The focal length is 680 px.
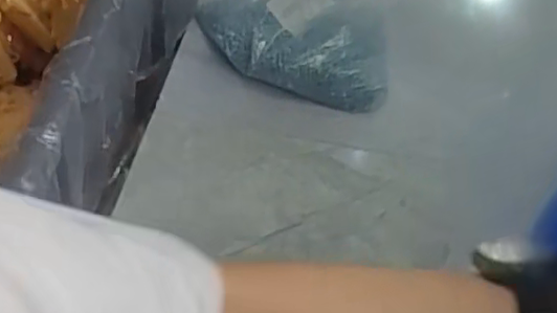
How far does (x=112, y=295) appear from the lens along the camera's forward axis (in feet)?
0.860

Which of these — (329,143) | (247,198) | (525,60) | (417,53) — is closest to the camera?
(247,198)

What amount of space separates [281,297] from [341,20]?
31.3cm

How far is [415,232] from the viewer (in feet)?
1.712

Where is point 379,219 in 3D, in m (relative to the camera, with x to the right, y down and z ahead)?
(0.078, 0.048, 0.521)

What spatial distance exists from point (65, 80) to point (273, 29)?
0.258 m

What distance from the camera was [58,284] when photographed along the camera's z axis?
247 mm

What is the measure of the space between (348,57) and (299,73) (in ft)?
0.146

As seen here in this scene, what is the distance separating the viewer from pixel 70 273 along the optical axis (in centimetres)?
25.1

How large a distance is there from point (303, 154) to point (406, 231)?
0.345 ft

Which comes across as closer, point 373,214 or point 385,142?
point 373,214

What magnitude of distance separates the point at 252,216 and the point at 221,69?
16.9cm

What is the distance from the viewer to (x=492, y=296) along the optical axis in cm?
33.2

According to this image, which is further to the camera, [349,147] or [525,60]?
[525,60]

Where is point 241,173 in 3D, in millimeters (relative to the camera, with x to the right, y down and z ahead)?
(-28, 13, 521)

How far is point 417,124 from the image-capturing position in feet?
1.962

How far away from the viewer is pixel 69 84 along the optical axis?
0.376m

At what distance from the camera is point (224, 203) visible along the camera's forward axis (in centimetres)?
50.0

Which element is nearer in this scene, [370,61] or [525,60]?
[370,61]

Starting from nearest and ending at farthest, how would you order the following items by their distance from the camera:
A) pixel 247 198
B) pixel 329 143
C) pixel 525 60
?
pixel 247 198 → pixel 329 143 → pixel 525 60

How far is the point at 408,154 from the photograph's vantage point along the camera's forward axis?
1.888 feet

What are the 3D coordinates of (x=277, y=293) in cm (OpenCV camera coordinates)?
(0.0, 6.4, 31.7)
